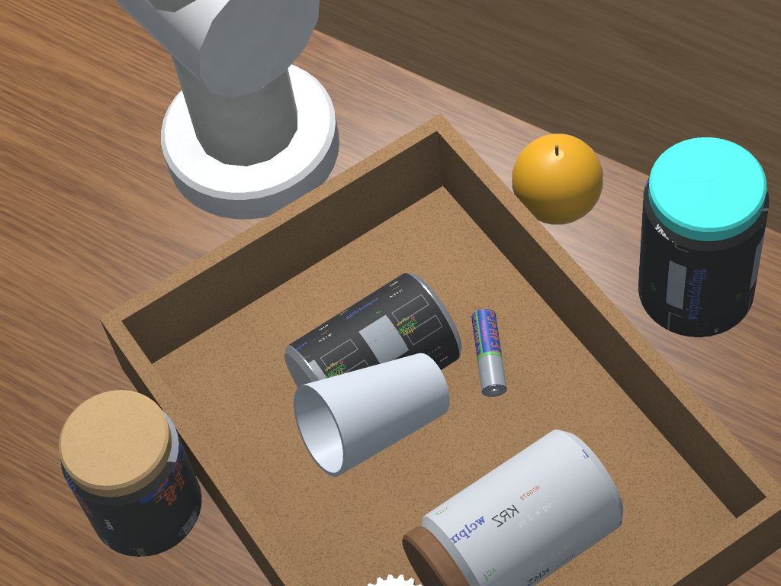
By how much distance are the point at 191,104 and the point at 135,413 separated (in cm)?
27.0

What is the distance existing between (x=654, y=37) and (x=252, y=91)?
1.570 feet

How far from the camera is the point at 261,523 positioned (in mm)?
1149

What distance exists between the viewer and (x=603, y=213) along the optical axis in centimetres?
134.4

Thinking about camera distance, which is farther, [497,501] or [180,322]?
[180,322]

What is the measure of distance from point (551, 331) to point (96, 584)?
0.378 m

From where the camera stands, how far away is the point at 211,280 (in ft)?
4.177

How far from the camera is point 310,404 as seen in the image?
1.192m

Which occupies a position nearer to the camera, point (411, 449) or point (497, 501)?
point (497, 501)

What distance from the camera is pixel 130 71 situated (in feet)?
4.798

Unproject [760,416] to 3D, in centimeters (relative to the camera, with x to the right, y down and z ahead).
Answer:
(26.5, 8.8, 124.0)

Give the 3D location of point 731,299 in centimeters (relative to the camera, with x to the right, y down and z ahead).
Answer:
(24.3, 0.5, 123.5)

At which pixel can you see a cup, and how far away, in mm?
(368,410), 1152 mm

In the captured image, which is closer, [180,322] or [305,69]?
[180,322]

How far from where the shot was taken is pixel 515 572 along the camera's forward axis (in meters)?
1.127

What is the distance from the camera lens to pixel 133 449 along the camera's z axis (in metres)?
1.146

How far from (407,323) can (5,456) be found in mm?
318

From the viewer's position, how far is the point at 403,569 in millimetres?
1200

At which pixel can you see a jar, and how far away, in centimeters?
(130, 473), 113.7 centimeters
